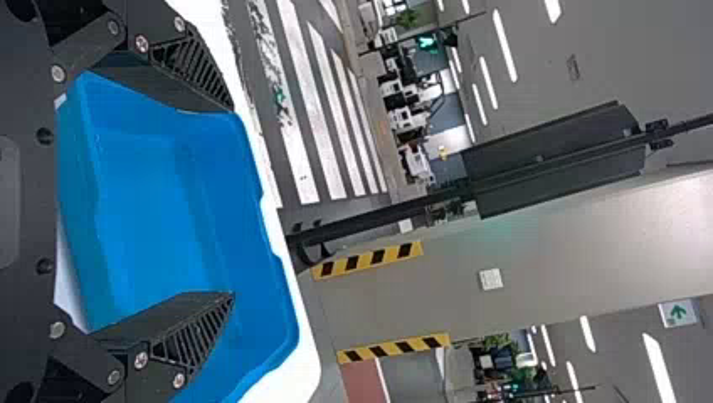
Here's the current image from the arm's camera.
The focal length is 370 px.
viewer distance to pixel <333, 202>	355.2 cm
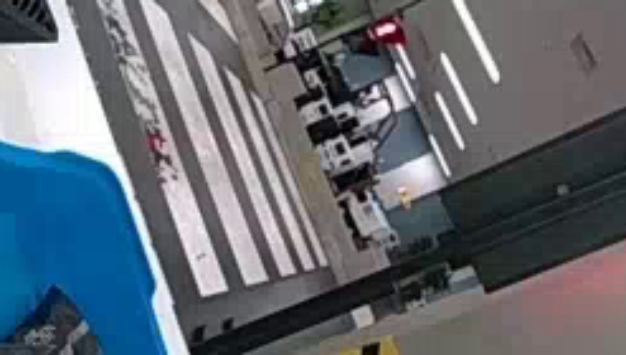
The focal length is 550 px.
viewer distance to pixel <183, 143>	337.3 cm
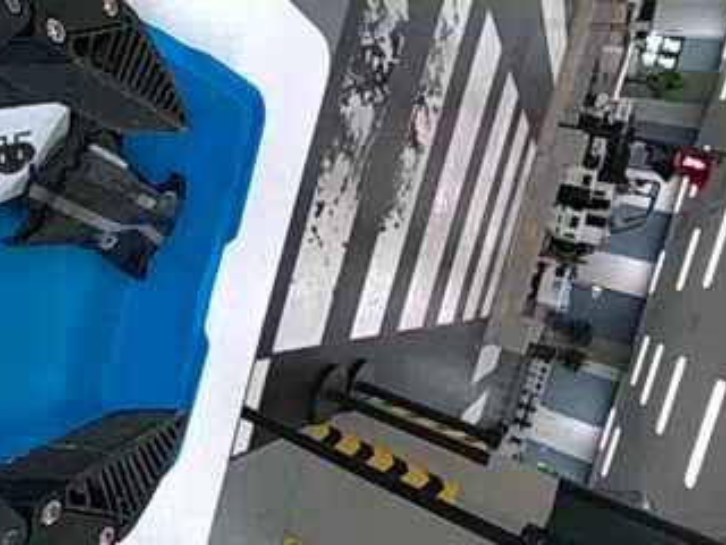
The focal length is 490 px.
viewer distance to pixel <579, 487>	151.5 cm
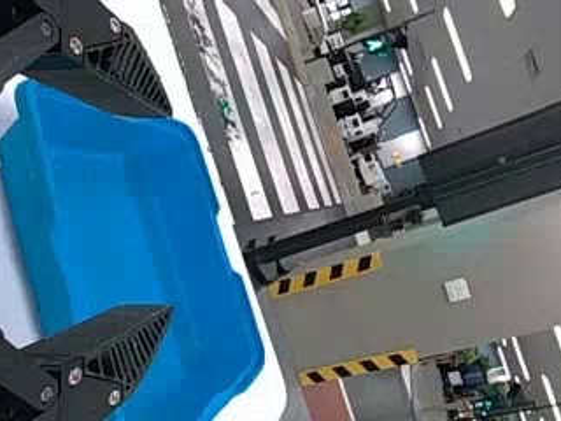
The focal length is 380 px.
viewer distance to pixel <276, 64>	535.1 cm
